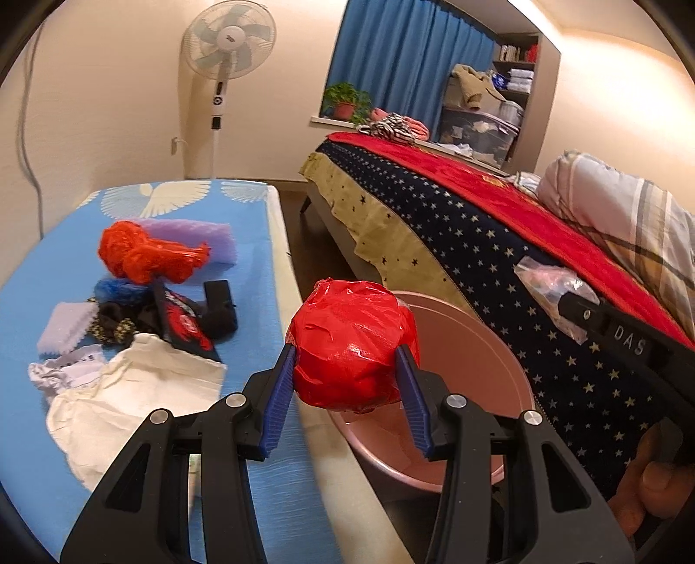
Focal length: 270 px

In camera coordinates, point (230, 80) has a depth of 104.9 cm.
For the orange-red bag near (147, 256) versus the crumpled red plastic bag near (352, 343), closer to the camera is the crumpled red plastic bag.
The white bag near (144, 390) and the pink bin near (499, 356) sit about 37.3 cm from each other.
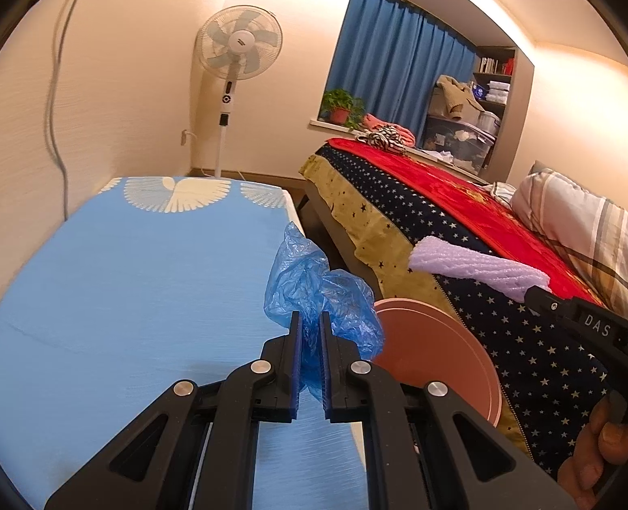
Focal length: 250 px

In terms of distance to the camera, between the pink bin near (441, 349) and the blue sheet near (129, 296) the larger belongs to the pink bin.
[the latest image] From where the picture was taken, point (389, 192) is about 59.1 cm away.
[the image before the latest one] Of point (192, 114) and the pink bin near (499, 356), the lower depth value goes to the pink bin near (499, 356).
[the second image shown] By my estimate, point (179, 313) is 23.8 cm from the camera.
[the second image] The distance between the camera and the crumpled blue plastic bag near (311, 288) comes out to 13.2 cm.
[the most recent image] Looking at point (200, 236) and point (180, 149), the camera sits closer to point (200, 236).
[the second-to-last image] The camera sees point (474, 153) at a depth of 192.7 cm.
